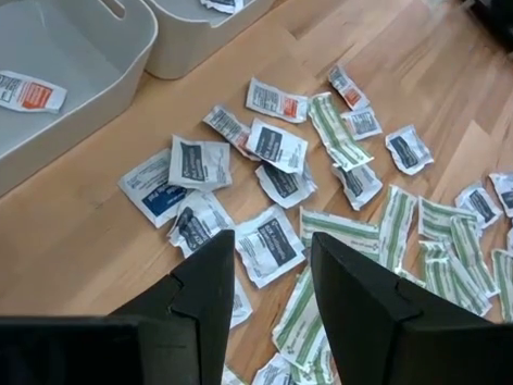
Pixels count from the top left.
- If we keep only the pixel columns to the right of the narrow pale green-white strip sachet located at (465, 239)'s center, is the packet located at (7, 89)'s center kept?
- No
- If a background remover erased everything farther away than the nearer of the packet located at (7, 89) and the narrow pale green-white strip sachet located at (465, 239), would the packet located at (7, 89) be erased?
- No
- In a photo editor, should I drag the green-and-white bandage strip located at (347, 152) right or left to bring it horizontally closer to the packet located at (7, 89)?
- Left
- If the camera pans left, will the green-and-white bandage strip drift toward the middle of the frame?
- No
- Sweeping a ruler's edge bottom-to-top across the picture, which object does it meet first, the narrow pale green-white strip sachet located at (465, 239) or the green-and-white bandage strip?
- The narrow pale green-white strip sachet
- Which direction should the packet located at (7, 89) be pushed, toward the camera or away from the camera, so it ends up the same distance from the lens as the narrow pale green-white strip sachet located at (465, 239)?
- Away from the camera
